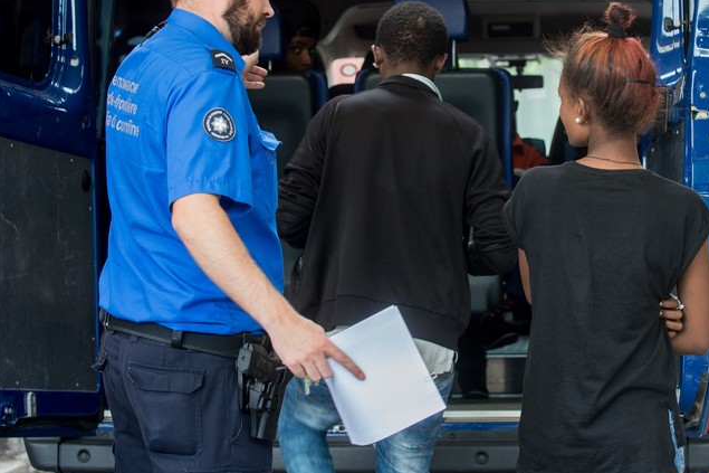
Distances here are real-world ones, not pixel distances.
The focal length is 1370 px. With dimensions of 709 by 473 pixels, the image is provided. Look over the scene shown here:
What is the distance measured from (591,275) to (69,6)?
6.68 ft

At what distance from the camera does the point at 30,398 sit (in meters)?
3.63

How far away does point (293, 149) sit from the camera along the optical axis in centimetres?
511

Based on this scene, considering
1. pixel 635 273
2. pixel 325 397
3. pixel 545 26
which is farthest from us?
pixel 545 26

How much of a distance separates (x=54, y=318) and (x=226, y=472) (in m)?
1.10

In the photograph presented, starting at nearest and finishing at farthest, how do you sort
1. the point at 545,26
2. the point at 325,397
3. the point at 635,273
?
the point at 635,273 < the point at 325,397 < the point at 545,26

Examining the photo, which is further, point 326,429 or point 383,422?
point 326,429

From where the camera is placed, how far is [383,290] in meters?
3.62

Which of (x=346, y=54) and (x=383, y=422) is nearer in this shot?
(x=383, y=422)

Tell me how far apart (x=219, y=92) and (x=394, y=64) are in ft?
3.57

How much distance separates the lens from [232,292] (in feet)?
8.71

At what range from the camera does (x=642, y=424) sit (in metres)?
2.68

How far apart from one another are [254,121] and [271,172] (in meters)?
0.13

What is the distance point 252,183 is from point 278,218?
0.97m

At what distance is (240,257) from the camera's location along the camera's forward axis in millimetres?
2657

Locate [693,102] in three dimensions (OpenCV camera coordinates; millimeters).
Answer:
(937, -370, 3764)

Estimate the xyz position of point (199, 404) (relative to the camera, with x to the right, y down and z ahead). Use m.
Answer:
(-0.32, 0.35, 2.85)

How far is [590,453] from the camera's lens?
2675mm

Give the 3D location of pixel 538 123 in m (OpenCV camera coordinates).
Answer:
(0.97, -0.59, 7.20)

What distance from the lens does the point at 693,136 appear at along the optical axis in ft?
12.3

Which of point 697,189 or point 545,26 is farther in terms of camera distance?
point 545,26

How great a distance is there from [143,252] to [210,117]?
1.13 ft

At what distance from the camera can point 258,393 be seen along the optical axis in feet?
9.37
